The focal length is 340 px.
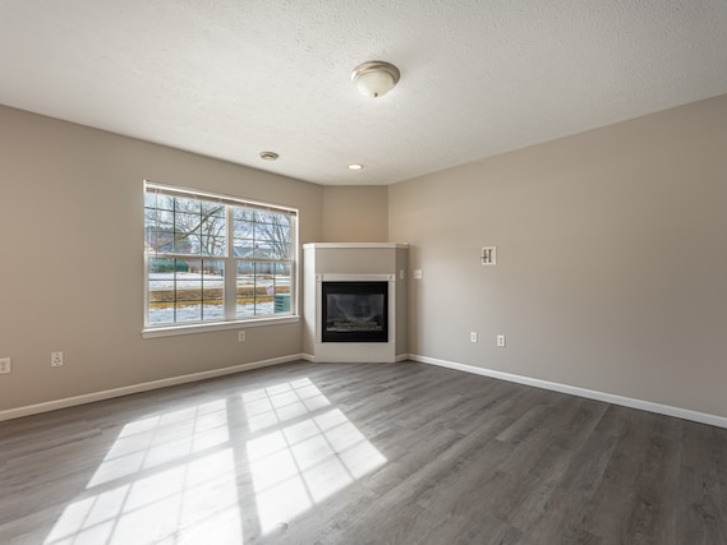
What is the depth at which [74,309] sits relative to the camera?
9.74 ft

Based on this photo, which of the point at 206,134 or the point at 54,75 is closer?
the point at 54,75

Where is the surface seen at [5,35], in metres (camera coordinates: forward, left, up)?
(1.90, 2.02, 1.34)

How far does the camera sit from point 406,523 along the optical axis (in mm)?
1602

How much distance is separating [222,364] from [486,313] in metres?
3.08

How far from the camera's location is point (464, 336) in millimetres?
4160

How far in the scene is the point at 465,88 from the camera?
250cm

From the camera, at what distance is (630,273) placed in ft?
9.87

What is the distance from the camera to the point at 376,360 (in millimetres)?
4485

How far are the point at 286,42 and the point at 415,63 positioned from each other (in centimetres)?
81

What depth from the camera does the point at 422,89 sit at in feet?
8.21

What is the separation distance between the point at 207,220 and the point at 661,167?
4.36 meters

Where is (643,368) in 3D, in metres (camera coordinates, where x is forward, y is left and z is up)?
(2.96, -2.36, -0.81)

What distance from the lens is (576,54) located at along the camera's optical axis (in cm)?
212

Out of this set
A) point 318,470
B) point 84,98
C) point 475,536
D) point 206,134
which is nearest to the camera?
point 475,536

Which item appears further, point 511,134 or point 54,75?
point 511,134

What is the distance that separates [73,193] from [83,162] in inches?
11.5

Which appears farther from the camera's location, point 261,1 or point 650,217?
point 650,217

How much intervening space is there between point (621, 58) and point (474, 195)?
6.51 feet

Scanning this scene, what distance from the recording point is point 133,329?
329 cm

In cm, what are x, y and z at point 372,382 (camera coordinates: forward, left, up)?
(366, -9, -117)

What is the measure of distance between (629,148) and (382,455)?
3.23m

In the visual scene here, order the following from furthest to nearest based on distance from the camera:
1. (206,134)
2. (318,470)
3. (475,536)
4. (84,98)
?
(206,134) > (84,98) > (318,470) > (475,536)
